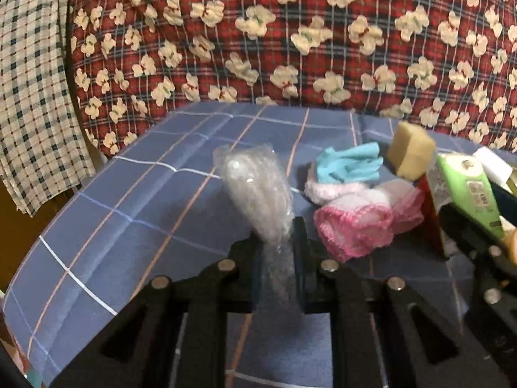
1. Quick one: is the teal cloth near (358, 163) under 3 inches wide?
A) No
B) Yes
B)
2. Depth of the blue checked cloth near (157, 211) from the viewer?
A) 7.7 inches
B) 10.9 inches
A)
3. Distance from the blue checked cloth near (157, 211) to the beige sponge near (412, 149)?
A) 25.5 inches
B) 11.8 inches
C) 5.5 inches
B)
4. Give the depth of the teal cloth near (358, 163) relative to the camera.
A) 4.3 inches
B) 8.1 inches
B)
